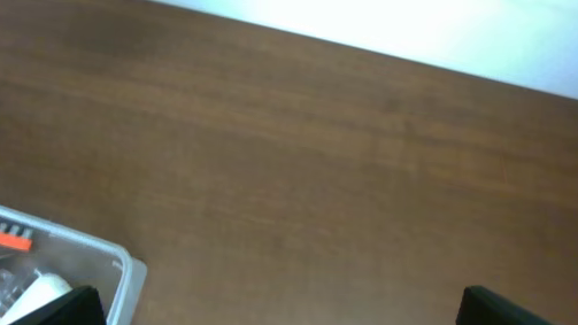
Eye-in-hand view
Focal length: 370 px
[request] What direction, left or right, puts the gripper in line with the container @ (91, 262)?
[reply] left
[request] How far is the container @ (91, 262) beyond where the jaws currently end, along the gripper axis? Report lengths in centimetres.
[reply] 24 cm
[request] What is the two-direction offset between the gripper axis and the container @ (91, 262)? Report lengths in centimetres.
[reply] left 19 cm / down 18 cm
